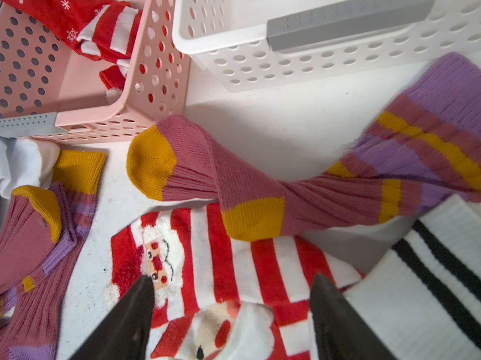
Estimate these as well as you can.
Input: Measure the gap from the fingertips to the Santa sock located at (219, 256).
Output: About 9.6 cm.
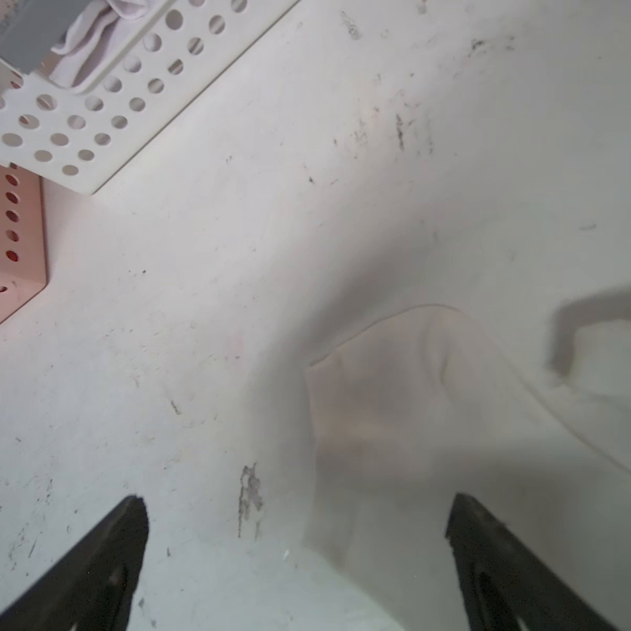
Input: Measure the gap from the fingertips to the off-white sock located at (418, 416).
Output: About 5.4 cm.
